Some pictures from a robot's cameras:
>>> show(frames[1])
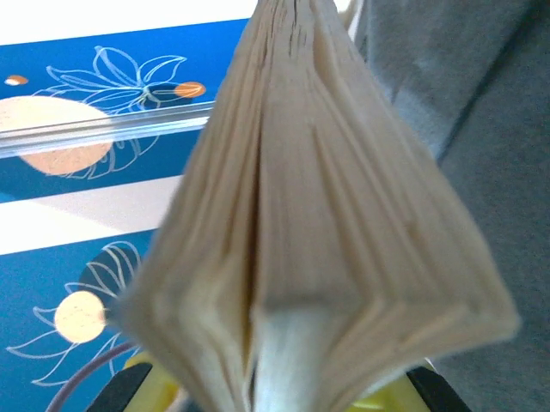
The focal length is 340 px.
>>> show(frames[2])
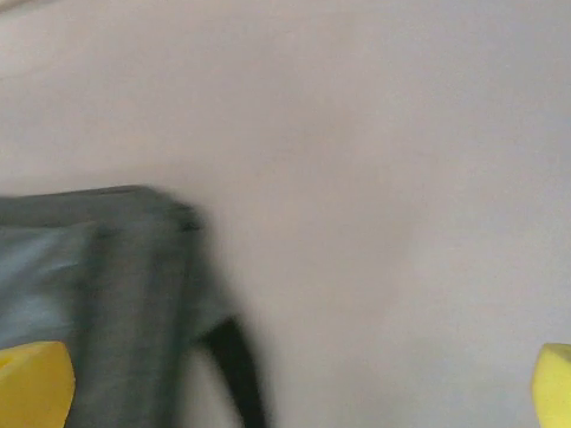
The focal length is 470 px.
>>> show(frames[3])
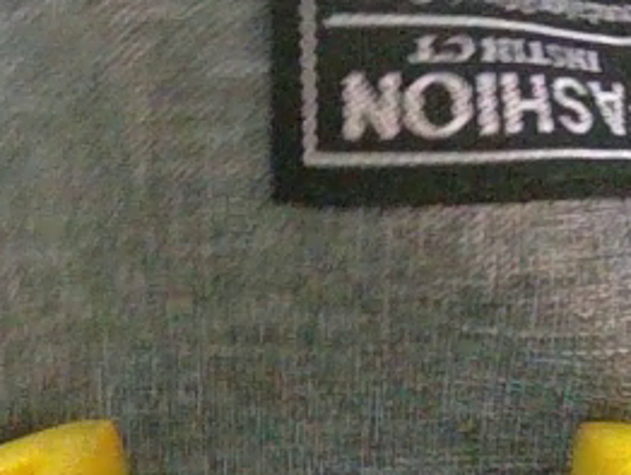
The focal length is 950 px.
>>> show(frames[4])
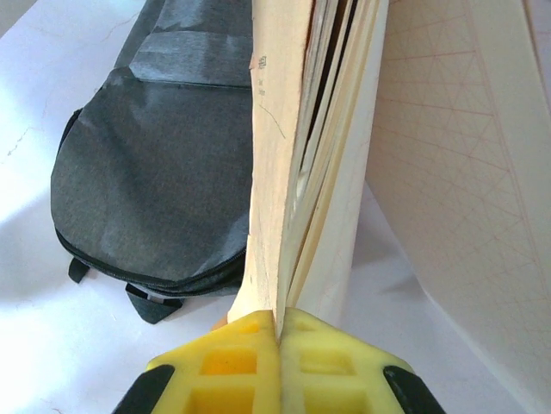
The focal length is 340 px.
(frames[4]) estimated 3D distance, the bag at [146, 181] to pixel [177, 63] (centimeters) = 13.6
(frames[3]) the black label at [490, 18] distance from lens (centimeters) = 10.8
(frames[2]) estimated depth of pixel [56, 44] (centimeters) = 39.1
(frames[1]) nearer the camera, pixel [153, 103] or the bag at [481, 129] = bag at [481, 129]
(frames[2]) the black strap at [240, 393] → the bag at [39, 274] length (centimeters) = 13.0
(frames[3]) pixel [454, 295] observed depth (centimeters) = 10.4
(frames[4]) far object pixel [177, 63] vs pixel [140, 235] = pixel [177, 63]
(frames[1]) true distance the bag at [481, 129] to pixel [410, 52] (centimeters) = 9.1
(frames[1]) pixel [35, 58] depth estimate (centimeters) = 50.9
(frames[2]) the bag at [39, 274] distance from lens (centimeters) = 26.1
